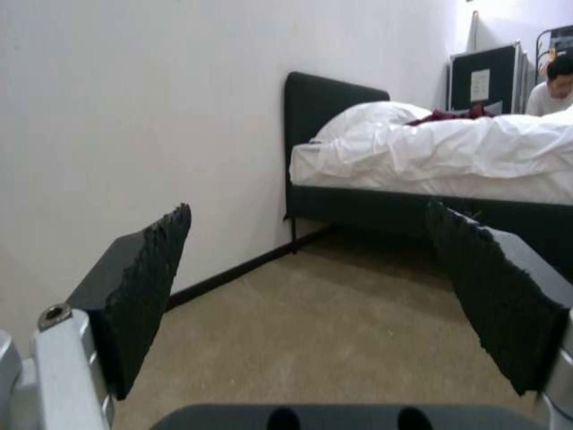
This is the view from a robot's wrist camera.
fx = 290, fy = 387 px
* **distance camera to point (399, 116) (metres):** 1.52
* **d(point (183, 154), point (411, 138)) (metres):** 0.97
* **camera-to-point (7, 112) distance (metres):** 0.85
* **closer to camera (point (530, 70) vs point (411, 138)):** point (411, 138)
